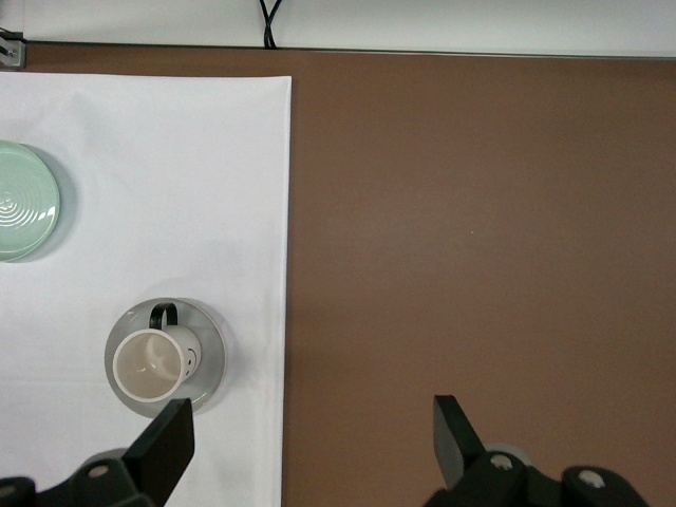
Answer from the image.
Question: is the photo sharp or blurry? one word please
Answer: sharp

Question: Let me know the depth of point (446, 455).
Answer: about 13.1 cm

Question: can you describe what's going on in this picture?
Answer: a white mug with a black handle sits on a gray plate, and part of a pale green plate shows at the left edge. they're on a white sheet covering the left side of a brown surface. two black gripper fingers reach in from the bottom.

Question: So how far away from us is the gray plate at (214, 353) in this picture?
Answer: about 61.6 cm

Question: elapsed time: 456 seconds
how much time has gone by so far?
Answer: 456 seconds have gone by.

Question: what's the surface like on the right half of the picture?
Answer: it's a plain brown surface with nothing laid over it.

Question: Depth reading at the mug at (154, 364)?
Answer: about 60.0 cm

